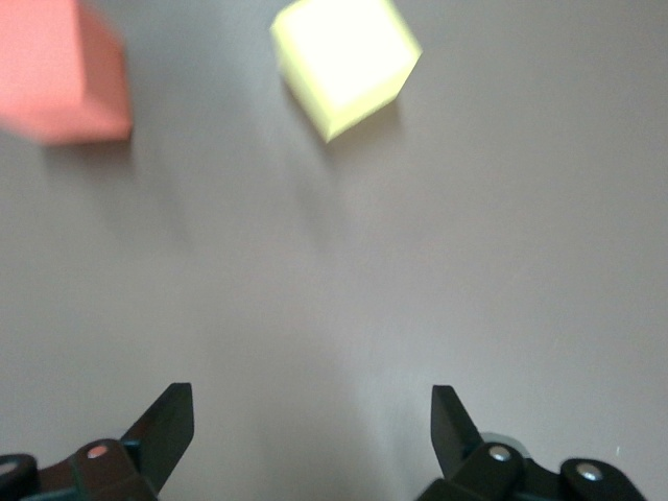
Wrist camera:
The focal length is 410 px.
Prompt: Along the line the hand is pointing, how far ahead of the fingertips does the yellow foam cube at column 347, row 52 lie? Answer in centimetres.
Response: 7.8 centimetres

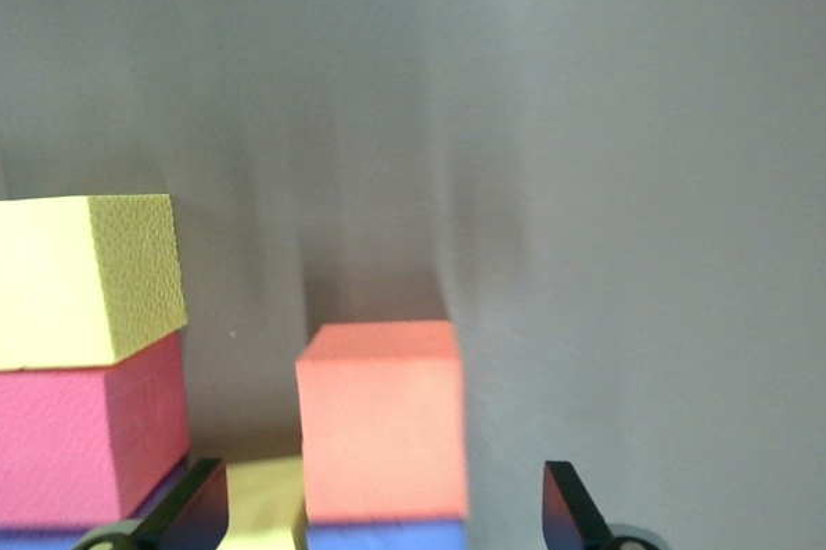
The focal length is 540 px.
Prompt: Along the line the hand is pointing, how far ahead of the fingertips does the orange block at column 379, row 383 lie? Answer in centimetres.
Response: 2.2 centimetres

